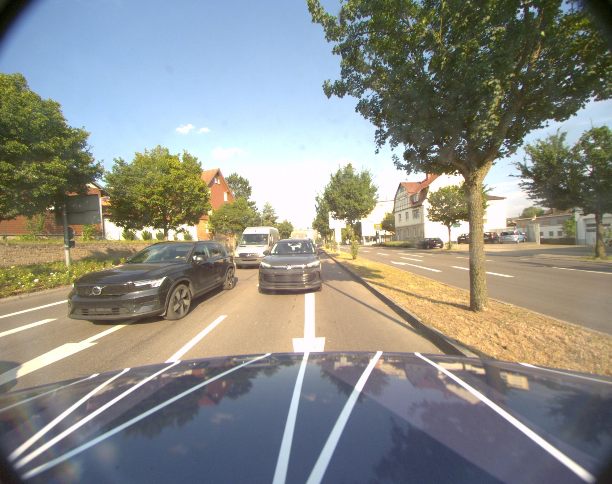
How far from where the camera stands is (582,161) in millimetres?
11529

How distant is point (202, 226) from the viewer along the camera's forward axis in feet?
112

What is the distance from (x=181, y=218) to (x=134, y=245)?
335 inches

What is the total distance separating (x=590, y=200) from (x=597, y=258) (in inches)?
121

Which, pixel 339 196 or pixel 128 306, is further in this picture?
pixel 339 196

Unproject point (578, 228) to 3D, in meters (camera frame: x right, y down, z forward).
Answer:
(28.81, -1.67, 22.83)

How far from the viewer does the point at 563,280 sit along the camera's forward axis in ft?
24.7

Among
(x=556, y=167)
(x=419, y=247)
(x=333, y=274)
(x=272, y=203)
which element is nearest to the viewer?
(x=333, y=274)

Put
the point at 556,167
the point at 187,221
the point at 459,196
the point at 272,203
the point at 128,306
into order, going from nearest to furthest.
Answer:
1. the point at 128,306
2. the point at 556,167
3. the point at 187,221
4. the point at 459,196
5. the point at 272,203

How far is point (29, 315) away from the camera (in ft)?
17.8

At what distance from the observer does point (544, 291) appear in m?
6.12

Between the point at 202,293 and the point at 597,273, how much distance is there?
14.6 meters

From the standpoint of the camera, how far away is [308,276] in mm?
5678

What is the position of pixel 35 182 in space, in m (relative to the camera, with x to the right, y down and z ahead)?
(-9.24, -2.11, 7.31)

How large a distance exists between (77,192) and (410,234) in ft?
133

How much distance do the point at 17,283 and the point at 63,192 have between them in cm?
370

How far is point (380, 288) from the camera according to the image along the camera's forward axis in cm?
657

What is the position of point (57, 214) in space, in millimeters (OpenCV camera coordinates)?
(-11981, -1432, 10315)

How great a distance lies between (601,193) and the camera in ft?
35.3

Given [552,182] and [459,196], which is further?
[459,196]

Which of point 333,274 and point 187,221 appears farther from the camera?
point 187,221

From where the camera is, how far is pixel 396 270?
425 inches

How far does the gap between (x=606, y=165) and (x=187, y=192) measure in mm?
23451
